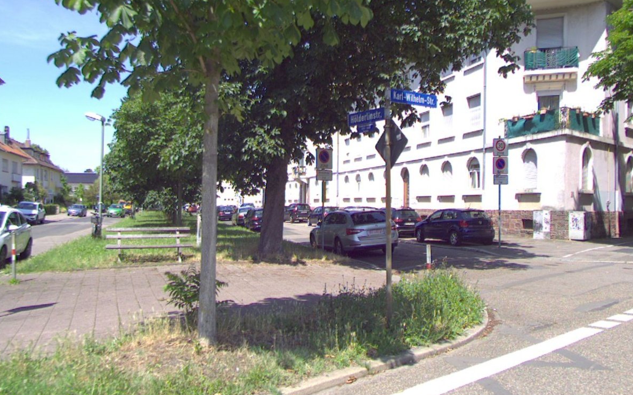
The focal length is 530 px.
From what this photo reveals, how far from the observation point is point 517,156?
929 inches

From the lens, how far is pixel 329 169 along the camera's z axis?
15.8 metres

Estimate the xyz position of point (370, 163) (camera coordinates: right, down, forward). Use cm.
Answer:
(384, -240, 3895)

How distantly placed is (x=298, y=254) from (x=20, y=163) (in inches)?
2499

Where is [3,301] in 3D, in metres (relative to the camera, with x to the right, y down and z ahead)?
(-4.98, 1.58, 8.05)

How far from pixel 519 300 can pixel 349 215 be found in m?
7.75

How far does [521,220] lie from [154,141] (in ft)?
51.4

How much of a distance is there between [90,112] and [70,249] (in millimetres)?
6355

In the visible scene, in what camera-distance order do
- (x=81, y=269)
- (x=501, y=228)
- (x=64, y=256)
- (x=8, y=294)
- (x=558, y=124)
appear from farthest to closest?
1. (x=501, y=228)
2. (x=558, y=124)
3. (x=64, y=256)
4. (x=81, y=269)
5. (x=8, y=294)

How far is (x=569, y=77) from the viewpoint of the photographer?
2422 centimetres

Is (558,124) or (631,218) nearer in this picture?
(558,124)

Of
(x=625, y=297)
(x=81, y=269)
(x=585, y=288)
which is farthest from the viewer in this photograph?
(x=81, y=269)

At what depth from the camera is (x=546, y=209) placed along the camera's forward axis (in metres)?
21.3

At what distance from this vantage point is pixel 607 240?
20.2 metres

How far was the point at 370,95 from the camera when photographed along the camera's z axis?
1416 cm

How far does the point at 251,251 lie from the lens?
1376 cm

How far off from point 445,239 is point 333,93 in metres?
11.8

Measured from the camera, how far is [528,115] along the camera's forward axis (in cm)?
2280

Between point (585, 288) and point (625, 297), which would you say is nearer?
point (625, 297)

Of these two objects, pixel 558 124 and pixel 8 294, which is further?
pixel 558 124

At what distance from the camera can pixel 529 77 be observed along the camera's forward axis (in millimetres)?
24497

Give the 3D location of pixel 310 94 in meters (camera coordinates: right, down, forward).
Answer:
(-0.15, -2.27, 12.11)

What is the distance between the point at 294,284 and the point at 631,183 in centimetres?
2224
